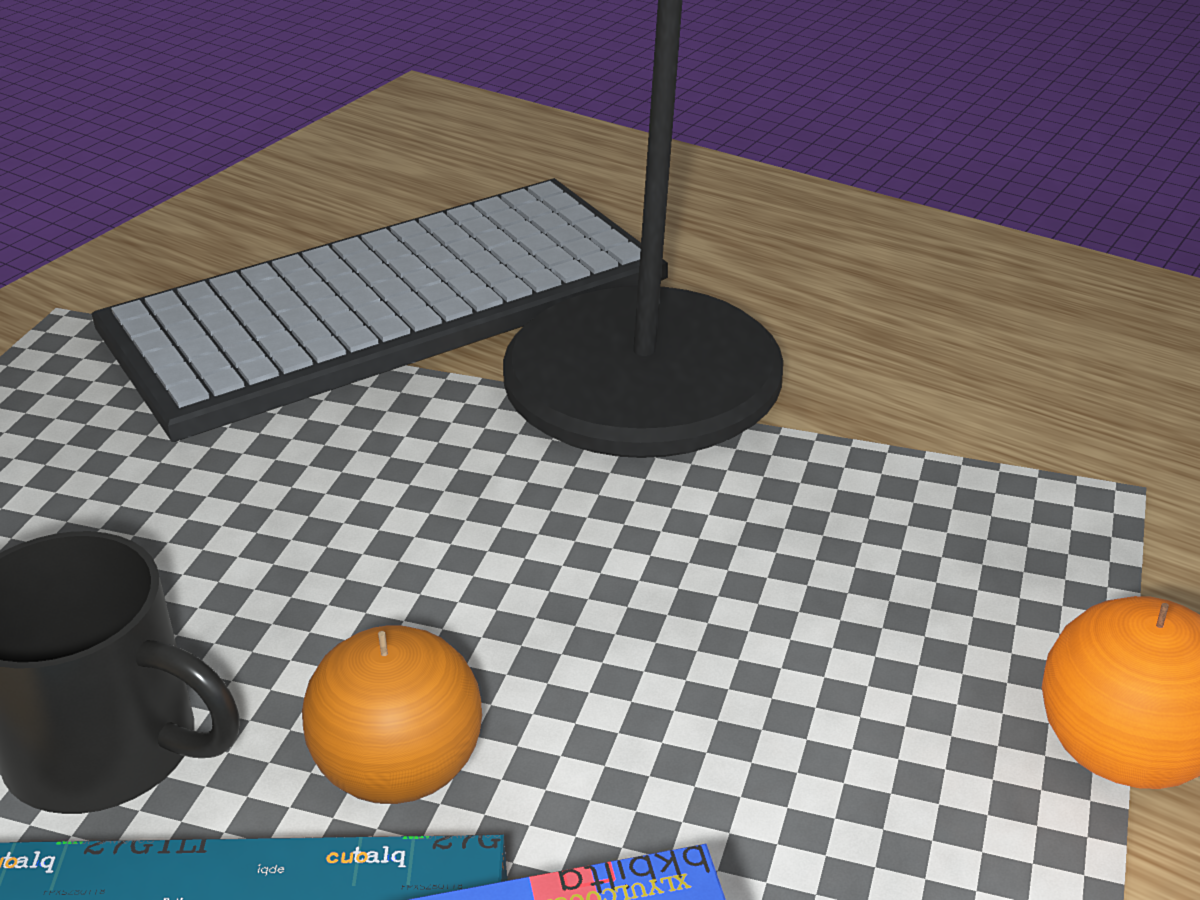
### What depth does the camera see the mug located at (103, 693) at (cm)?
56.2

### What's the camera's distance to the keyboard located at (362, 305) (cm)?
85.9

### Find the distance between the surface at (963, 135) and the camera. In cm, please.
277.4

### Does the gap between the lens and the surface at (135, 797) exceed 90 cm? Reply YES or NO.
NO

